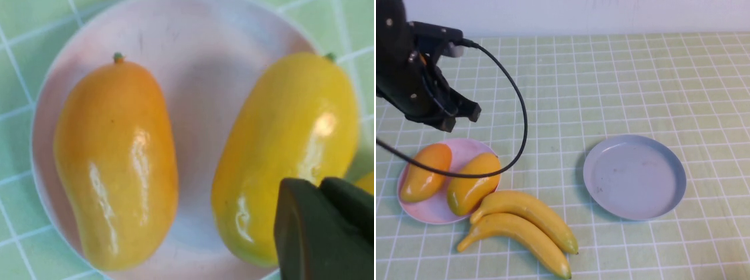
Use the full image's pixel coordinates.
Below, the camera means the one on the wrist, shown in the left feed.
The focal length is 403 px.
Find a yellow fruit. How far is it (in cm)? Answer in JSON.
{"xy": [287, 140], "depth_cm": 18.7}
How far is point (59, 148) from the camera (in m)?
0.21
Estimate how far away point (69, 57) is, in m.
0.23
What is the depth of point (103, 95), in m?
0.20
